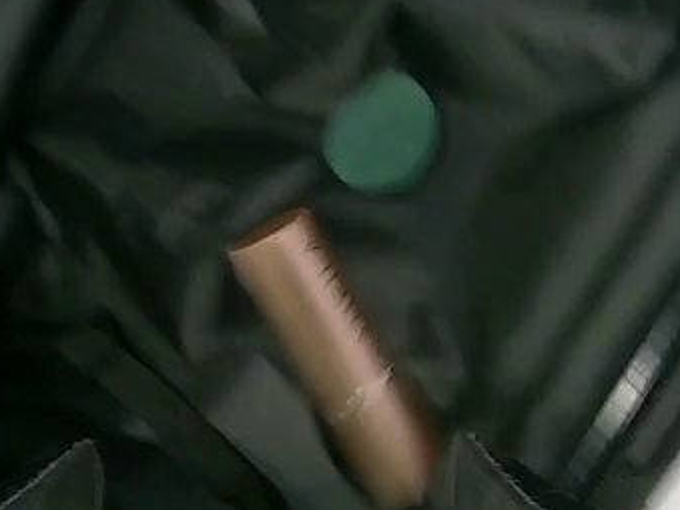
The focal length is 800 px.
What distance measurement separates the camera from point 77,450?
0.429ft

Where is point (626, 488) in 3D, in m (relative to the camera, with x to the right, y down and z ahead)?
(0.074, 0.060, 0.201)

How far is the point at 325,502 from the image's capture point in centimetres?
32.6

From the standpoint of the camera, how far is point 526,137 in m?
0.320

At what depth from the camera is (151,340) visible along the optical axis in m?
0.383

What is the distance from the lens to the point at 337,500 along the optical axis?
323mm

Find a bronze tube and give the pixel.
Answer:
[337, 356]

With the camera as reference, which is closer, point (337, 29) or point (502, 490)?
point (502, 490)

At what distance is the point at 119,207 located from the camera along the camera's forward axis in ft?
1.324

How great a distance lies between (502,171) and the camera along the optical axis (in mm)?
321

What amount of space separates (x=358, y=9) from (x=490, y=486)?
30.0 cm

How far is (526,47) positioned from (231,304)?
0.168 m

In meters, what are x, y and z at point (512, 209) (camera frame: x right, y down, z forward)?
(0.066, -0.017, 0.311)

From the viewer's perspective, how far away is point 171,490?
346mm

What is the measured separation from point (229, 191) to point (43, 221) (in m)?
0.111

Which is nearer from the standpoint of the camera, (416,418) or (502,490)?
(502,490)

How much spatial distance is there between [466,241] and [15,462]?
0.698ft
